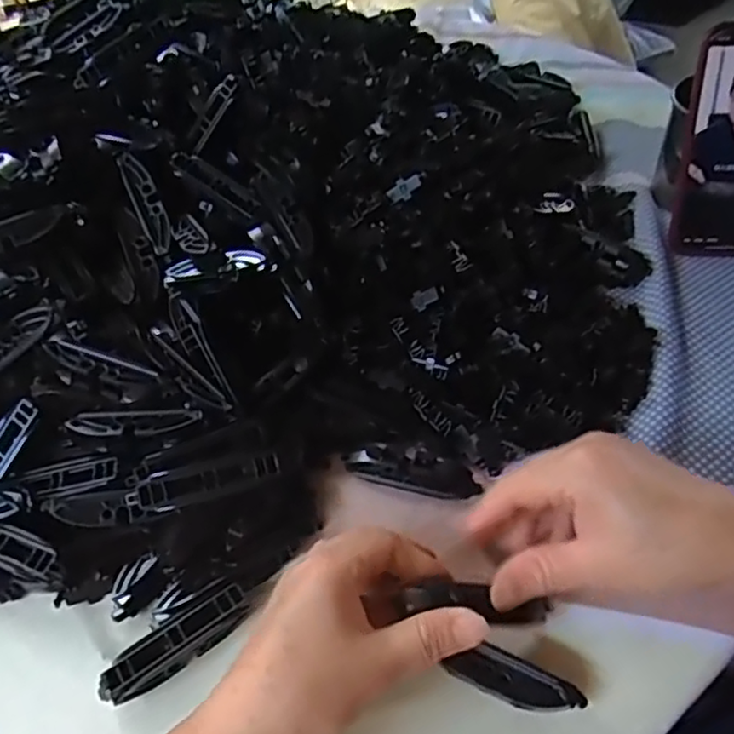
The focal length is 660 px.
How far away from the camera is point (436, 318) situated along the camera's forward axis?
1.388 feet

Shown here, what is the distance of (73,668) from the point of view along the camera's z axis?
33.0cm

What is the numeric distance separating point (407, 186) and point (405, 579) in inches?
10.08

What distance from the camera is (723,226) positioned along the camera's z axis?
51.0 cm

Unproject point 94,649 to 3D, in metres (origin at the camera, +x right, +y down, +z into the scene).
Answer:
(-0.138, 0.144, 0.336)

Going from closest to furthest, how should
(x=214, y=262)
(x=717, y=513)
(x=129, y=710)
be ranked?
(x=717, y=513) < (x=129, y=710) < (x=214, y=262)

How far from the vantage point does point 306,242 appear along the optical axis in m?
0.423

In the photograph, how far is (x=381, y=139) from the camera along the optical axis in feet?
1.546

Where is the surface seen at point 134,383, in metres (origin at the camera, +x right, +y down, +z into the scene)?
(-0.130, 0.009, 0.367)

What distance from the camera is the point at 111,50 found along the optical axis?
1.583 feet

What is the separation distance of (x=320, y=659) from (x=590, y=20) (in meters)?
2.441

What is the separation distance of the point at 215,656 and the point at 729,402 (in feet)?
1.089

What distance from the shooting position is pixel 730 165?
0.482 meters

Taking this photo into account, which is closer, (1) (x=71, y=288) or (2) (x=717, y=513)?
(2) (x=717, y=513)

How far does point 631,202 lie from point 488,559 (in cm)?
36.1

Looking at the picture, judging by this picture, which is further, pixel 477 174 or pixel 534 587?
pixel 477 174

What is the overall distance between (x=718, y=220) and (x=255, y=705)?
1.553 feet

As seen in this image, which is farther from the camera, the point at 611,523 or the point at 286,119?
the point at 286,119

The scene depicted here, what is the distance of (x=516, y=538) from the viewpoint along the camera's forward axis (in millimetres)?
345

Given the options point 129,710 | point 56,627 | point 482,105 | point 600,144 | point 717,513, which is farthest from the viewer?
point 600,144

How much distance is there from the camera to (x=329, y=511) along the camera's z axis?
38.1 cm

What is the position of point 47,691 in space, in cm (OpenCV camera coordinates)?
(-15.7, 15.9, 32.4)

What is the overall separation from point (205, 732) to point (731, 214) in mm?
495
